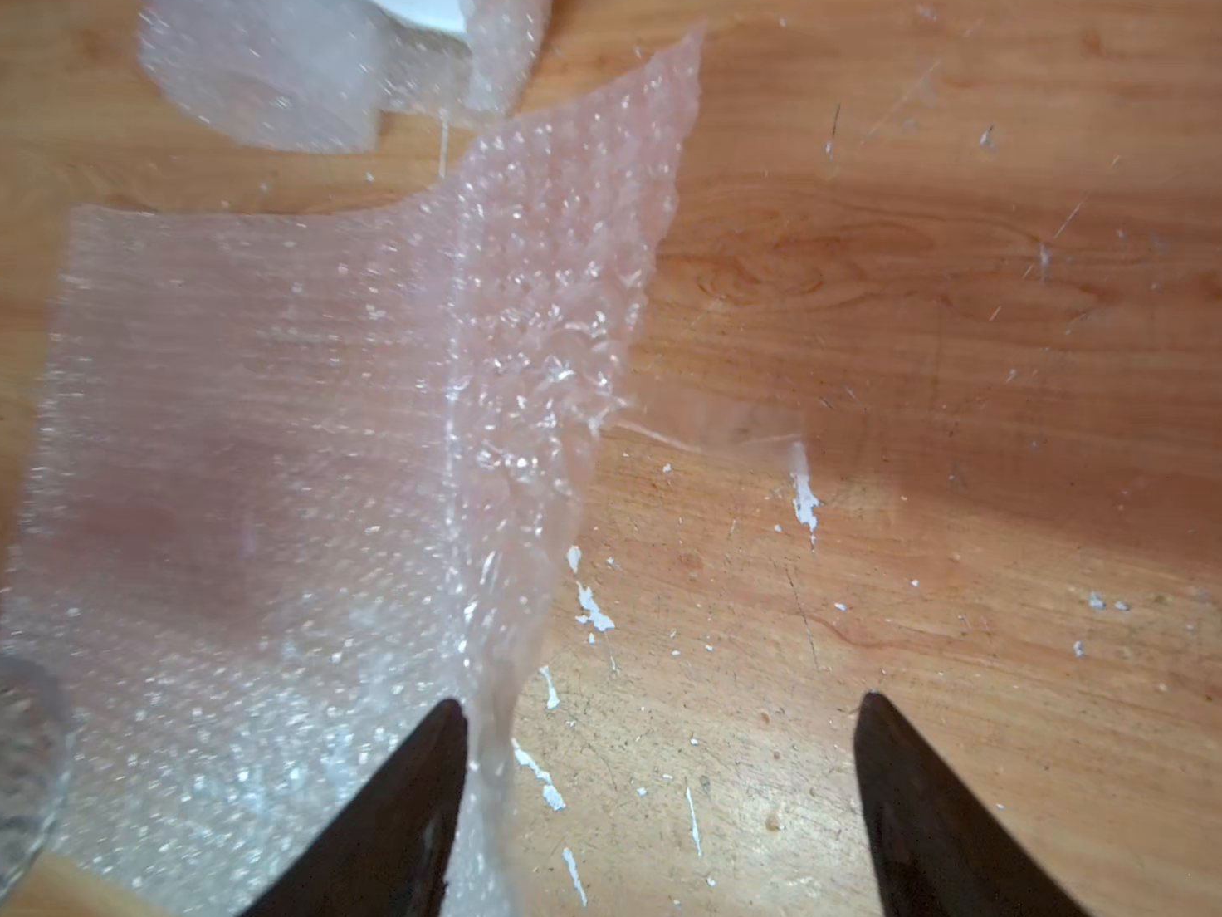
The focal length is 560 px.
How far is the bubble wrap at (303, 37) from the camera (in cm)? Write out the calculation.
Physical span ≈ 15.5 cm
Edge pixels: (140, 37), (541, 37)
Span in the image = 541 − 140 = 401 px
Distance = focal length × physical span ÷ span in the image = 560 × 15.5 ÷ 401 = 21.6 cm
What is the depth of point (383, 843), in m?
0.068
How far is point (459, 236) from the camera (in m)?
0.248
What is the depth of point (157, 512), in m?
0.281
